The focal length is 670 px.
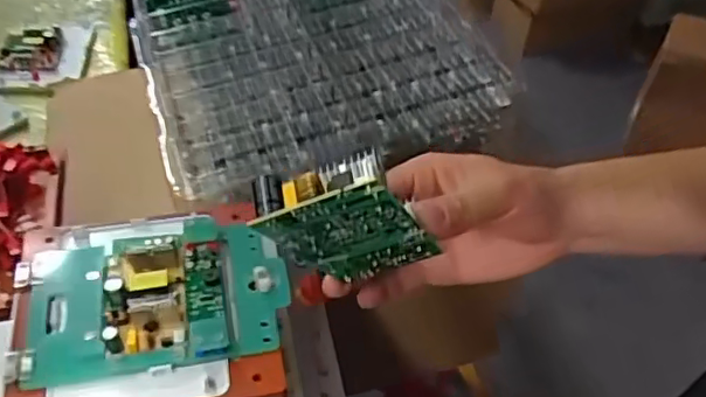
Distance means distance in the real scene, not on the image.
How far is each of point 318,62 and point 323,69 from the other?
1.5 cm

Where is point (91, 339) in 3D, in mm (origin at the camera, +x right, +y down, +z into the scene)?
(-196, 107, 498)

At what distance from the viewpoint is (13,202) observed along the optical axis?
0.673 meters

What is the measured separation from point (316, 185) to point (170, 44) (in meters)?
0.616

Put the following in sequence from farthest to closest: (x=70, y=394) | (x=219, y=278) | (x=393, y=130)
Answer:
(x=393, y=130), (x=219, y=278), (x=70, y=394)

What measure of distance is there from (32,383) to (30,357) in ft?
0.073

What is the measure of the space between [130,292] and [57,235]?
0.121 metres

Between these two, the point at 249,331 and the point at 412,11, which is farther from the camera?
the point at 412,11

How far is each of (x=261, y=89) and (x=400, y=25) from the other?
19.1 cm

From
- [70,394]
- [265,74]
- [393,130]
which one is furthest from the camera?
[265,74]

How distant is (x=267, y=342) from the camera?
507 millimetres

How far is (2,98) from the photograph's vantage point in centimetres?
103.4

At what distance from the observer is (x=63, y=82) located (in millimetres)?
1010

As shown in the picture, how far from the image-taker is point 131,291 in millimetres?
513

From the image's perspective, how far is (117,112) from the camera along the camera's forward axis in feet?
3.535

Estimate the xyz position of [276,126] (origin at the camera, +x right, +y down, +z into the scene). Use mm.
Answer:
(-81, -75, 723)

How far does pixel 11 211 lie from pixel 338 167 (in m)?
0.493

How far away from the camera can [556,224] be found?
0.386 meters

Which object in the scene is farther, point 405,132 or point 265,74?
point 265,74

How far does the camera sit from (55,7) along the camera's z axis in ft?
4.134

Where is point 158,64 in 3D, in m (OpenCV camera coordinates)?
(-0.230, -0.156, 0.810)

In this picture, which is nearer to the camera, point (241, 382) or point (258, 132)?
point (241, 382)

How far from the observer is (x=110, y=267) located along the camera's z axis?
547mm
